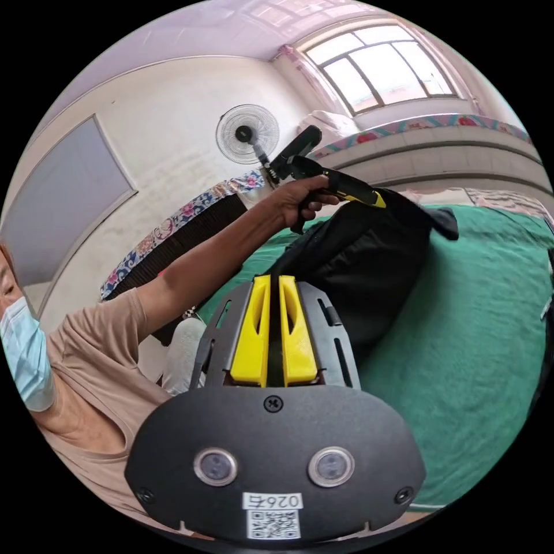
Give me the range from the camera to the spot at [187, 175]. Measure in m. Roughly is fine.
1.4 metres

The spot at [195, 172] and the spot at [187, 175]: distance (m)? Roughly is fine.
0.1 metres

quick check: the spot at [220, 174] or the spot at [173, 229] closer to cam?
the spot at [173, 229]

